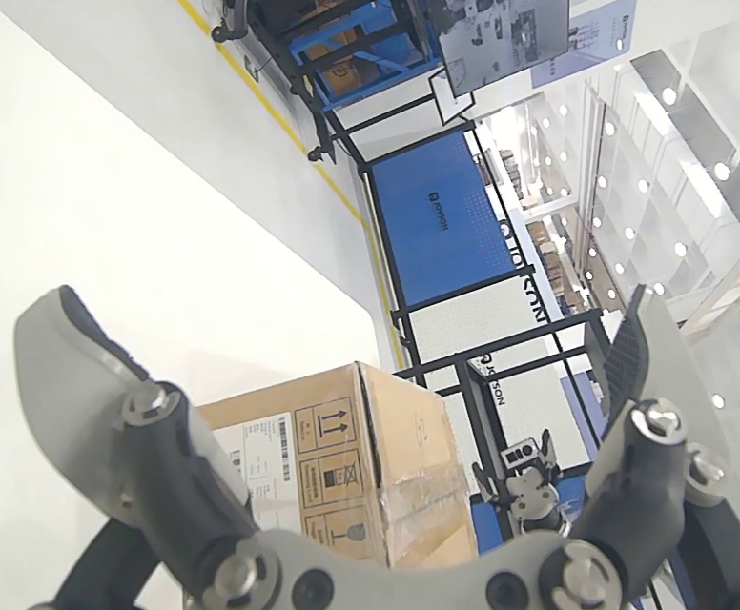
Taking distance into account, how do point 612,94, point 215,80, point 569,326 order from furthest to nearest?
1. point 612,94
2. point 215,80
3. point 569,326

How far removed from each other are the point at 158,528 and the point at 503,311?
134.85 inches

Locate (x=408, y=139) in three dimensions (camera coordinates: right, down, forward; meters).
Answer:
(0.350, -1.518, 4.086)

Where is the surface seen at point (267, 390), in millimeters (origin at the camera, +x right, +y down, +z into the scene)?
(-83, 69, 385)

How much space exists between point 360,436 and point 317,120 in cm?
314.6

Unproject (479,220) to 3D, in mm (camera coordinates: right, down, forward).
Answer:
(883, -682, 3612)

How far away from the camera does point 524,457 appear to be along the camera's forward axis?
76.5cm

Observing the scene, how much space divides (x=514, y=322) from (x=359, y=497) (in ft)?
10.298

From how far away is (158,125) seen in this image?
1.578 metres

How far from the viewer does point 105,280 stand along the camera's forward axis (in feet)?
1.187

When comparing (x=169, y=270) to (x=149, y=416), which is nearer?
(x=149, y=416)

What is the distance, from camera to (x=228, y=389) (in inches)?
18.45

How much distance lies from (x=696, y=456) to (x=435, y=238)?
146.23 inches

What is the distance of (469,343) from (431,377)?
0.385 meters

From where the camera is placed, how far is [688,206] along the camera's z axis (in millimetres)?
4755

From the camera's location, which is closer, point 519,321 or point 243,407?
point 243,407

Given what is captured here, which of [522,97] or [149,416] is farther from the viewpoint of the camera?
[522,97]

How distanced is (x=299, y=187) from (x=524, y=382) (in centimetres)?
196.2

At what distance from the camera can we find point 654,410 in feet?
0.256

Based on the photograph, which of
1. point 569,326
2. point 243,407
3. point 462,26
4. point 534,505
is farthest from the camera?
point 462,26

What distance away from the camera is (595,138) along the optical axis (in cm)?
491.0

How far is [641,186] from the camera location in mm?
5099

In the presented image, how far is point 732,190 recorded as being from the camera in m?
4.404
